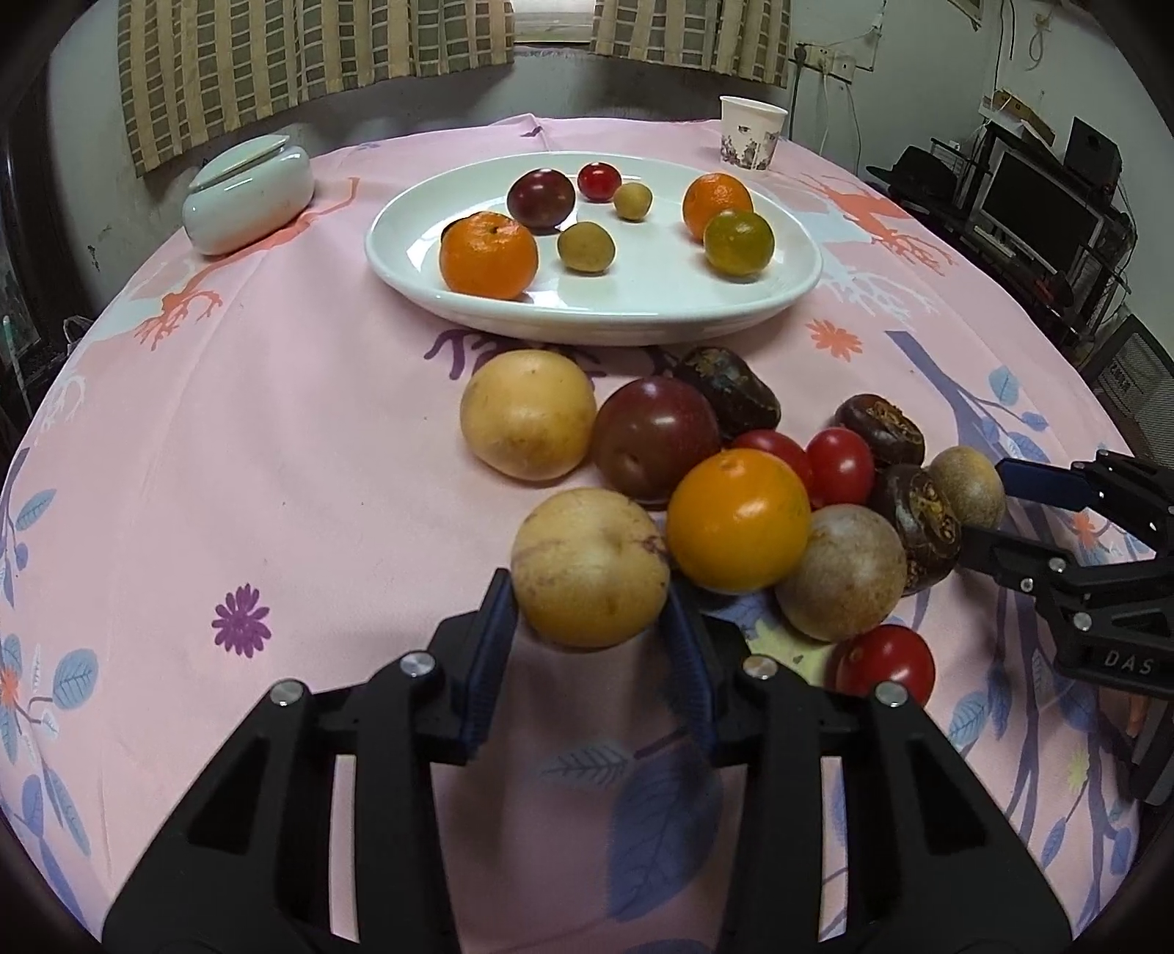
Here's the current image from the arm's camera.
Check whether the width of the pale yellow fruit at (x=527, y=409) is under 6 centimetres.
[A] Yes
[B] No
A

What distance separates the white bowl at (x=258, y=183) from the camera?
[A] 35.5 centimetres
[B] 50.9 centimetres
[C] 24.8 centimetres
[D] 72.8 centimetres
C

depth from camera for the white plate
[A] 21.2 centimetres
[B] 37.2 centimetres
A

